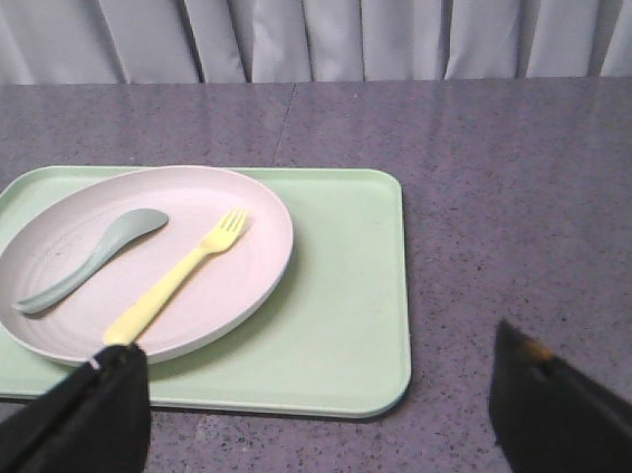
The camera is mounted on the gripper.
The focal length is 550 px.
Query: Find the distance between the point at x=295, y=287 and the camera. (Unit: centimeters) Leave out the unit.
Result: 42
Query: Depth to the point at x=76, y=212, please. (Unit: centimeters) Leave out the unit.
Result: 48
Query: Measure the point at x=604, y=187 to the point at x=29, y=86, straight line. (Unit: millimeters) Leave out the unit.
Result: 731
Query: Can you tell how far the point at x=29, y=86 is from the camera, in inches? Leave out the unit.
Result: 30
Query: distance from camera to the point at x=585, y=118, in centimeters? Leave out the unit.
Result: 61
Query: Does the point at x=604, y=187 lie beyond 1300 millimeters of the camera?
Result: No.
